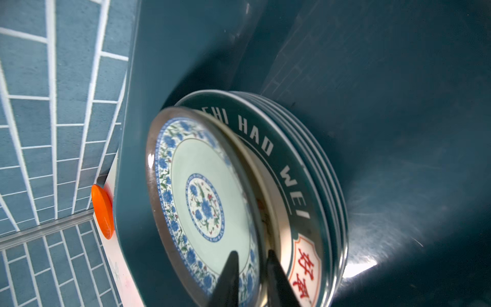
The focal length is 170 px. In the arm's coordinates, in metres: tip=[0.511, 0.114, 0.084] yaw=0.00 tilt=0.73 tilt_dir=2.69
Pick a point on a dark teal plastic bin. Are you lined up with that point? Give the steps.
Dark teal plastic bin: at (398, 106)
Going straight down, the gripper lands at: (251, 255)
Gap right in the picture ≈ 0.057 m
Gap up in the picture ≈ 0.077 m
Picture right, in the arm's axes = (cos(yaw), sin(yaw)) = (cos(0.00), sin(0.00)) = (1.000, 0.000)
Picture up, in the arm's axes = (-sin(yaw), cos(yaw)) = (0.000, 1.000)
Move = gap right × picture right + gap up × picture up = 0.057 × (1.000, 0.000) + 0.077 × (0.000, 1.000) = (0.057, 0.077) m
Goal = tip + move = (0.511, 0.114) + (0.057, 0.077) = (0.568, 0.191) m
Length of the move = √(0.057² + 0.077²) = 0.096 m
Lined up (within 0.02 m)? 0.096 ≥ 0.02, so no
